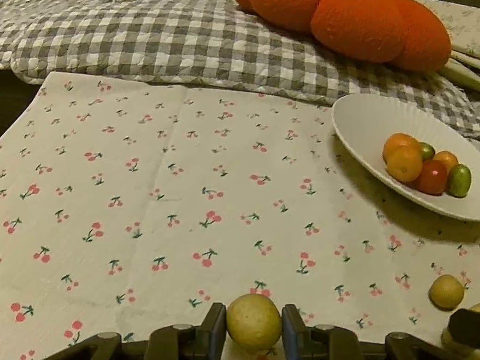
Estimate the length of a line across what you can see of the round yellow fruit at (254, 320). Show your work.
True size ≈ 2.6 cm
Edge pixels: (254, 293), (254, 352)
Size in pixels = 352 - 293 = 59 px
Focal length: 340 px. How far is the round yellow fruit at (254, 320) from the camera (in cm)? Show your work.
Depth = focal length · true size / size in pixels = 340 · 2.6 / 59 = 15.0 cm
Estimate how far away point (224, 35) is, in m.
0.387
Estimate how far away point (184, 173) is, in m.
0.284
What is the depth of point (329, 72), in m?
0.406
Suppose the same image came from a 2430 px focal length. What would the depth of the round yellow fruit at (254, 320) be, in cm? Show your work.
Depth = focal length · true size / size in pixels = 2430 · 2.6 / 59 = 107.1 cm
